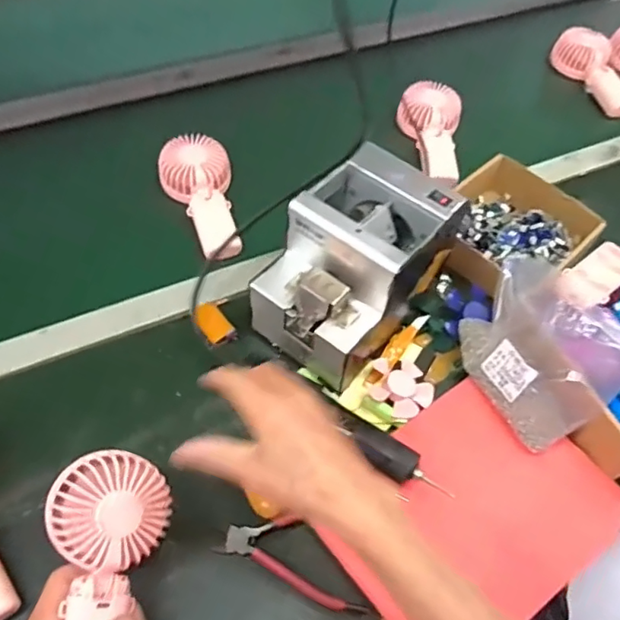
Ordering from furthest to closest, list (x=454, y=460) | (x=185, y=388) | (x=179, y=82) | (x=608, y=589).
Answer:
(x=179, y=82)
(x=608, y=589)
(x=185, y=388)
(x=454, y=460)

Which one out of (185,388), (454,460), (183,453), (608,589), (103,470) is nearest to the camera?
(183,453)

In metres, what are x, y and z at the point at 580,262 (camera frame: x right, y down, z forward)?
(0.290, -0.048, 0.604)

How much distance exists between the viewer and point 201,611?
44.4 centimetres

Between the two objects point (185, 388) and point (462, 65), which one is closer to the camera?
point (185, 388)

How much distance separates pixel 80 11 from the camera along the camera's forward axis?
1.07 m

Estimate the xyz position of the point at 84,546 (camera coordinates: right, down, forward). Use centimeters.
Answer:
(-16.2, 17.0, 38.6)

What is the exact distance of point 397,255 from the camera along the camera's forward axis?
0.50 metres

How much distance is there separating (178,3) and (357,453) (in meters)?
1.06

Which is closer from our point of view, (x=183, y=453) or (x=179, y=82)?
(x=183, y=453)

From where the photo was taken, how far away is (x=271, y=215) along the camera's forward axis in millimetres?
669

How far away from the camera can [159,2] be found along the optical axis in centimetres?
112.7

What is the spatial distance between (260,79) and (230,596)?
2.521ft

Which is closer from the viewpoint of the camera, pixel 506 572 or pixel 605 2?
pixel 506 572

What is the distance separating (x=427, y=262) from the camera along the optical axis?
55.6 cm

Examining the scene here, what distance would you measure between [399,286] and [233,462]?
0.839 ft

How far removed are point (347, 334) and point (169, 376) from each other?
0.619ft

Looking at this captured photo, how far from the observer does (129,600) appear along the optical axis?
0.40m

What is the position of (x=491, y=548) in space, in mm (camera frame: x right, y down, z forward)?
(160, 210, 469)

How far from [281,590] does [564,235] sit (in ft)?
1.72

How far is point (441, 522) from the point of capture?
0.48 meters

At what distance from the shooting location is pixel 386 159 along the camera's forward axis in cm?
56.0

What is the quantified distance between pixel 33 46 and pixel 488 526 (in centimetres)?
109.7
